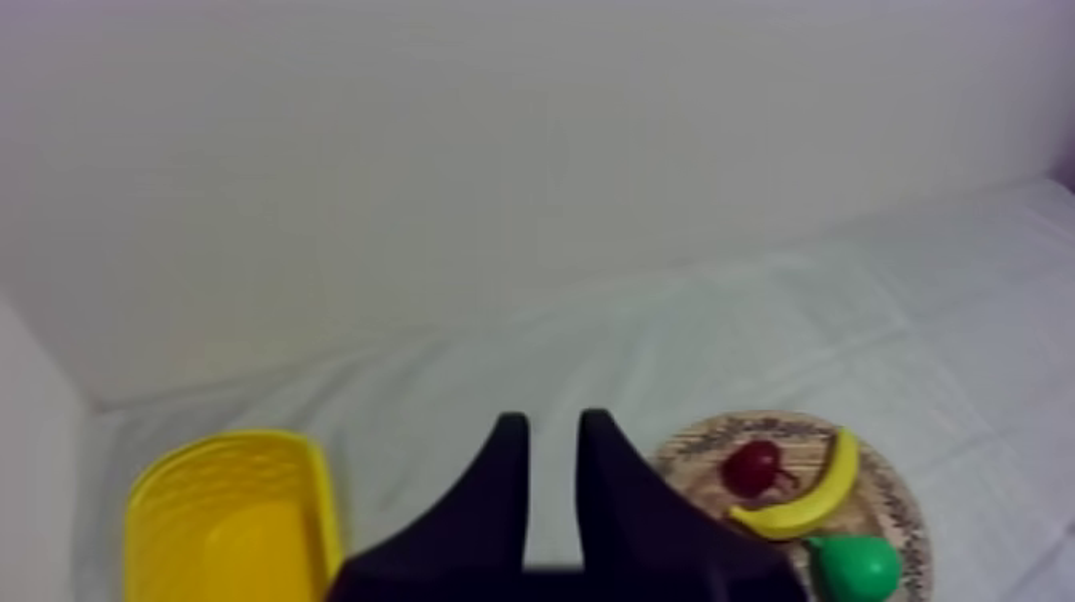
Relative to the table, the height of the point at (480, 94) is 279 millimeters.
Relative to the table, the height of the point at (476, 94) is 280 millimeters.
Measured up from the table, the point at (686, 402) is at 0 millimeters.
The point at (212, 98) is 336 millimeters above the table.
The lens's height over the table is 537 millimeters.
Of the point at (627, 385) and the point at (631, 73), the point at (631, 73) is higher.
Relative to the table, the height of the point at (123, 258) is 202 millimeters.
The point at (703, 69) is 275 millimeters above the table.
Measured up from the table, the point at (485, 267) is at 75 millimeters.
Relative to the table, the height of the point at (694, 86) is 256 millimeters.
